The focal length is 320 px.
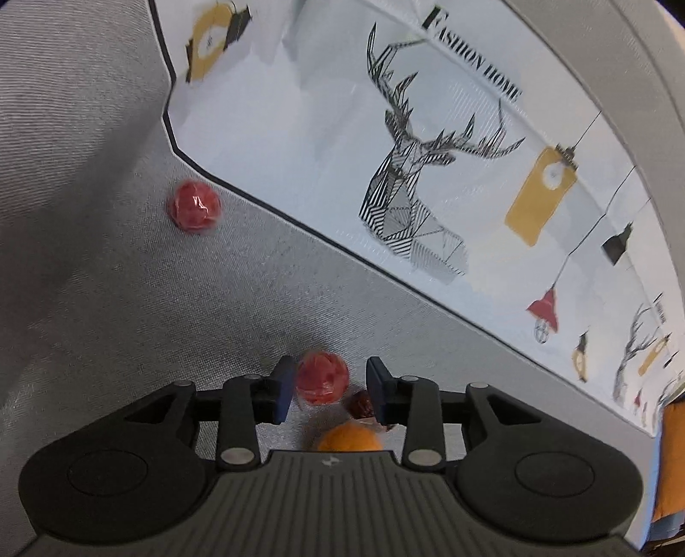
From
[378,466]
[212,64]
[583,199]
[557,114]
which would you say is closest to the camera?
[378,466]

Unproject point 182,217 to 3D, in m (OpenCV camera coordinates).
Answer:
(-0.089, -0.041, 0.170)

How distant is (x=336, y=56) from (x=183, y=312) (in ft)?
0.82

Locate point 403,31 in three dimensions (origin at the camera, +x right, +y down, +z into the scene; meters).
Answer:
(0.064, -0.231, 0.215)

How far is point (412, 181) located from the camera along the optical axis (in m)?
0.28

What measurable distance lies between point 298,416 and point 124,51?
213 mm

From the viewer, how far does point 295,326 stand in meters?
0.20

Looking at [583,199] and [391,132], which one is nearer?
[391,132]

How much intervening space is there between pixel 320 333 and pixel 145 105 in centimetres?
17.3

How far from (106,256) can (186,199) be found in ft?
0.20

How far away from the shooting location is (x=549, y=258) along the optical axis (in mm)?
328

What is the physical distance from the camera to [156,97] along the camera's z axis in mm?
127

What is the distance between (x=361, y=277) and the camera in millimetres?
240

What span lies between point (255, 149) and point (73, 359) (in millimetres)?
194

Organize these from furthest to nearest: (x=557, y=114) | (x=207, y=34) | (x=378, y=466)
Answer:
(x=557, y=114) → (x=207, y=34) → (x=378, y=466)

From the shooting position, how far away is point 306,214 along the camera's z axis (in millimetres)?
236

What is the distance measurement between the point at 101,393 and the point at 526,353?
39.0cm

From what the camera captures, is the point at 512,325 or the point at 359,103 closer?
the point at 359,103

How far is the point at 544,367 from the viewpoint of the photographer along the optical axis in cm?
32.4

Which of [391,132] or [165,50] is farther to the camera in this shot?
[391,132]

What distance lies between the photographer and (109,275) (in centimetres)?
15.0

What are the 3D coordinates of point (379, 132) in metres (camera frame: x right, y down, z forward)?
(0.043, -0.142, 0.267)

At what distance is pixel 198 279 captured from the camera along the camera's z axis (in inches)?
7.08
